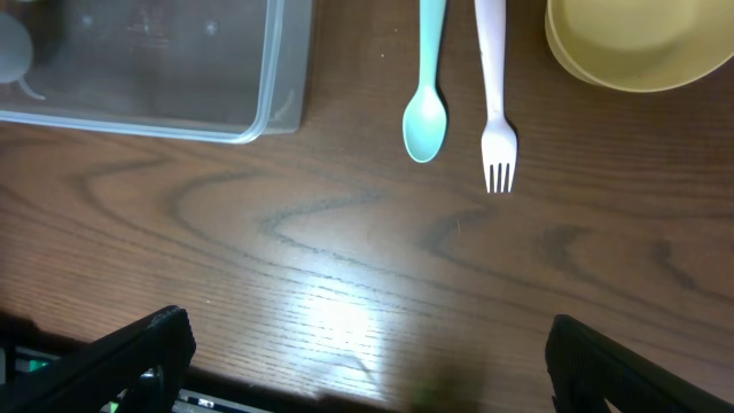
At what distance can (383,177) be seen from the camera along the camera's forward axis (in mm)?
305

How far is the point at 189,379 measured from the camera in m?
0.36

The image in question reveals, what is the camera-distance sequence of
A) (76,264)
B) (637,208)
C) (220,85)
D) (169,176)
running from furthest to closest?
1. (76,264)
2. (169,176)
3. (220,85)
4. (637,208)

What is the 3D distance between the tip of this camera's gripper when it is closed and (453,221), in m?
0.22

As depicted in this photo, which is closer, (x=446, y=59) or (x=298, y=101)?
(x=446, y=59)

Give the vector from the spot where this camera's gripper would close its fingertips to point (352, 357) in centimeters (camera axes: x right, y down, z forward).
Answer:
(-1.0, 10.2, 23.8)

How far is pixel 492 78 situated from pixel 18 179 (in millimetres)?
449

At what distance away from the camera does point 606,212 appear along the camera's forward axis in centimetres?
28.2

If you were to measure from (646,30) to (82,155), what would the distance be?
1.572 ft

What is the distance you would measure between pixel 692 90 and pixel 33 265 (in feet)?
1.96

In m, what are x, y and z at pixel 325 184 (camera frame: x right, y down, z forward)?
(-0.032, -0.018, 0.314)

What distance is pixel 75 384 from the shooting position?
2.45 inches

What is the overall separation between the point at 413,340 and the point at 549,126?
0.674ft

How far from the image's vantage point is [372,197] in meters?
0.31

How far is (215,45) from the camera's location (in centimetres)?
31.0

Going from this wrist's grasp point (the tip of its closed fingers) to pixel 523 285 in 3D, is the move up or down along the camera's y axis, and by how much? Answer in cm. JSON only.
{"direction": "down", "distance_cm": 3.0}

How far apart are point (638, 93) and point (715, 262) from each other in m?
0.14

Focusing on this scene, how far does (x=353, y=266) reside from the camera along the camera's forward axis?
0.32m

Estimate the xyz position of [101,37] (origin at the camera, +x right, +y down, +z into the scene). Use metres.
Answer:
(-0.232, -0.148, 0.326)

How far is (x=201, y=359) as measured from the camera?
0.36 meters

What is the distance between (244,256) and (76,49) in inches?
9.46

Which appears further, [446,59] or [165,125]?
[165,125]

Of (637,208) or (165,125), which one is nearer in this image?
(637,208)

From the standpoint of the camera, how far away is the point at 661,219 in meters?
0.28

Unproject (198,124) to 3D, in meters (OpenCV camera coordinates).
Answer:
(-0.144, -0.070, 0.323)

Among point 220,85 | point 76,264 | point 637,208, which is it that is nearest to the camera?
point 637,208

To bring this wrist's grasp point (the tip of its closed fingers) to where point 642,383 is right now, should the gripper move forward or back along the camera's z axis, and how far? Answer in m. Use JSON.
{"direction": "back", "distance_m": 0.032}
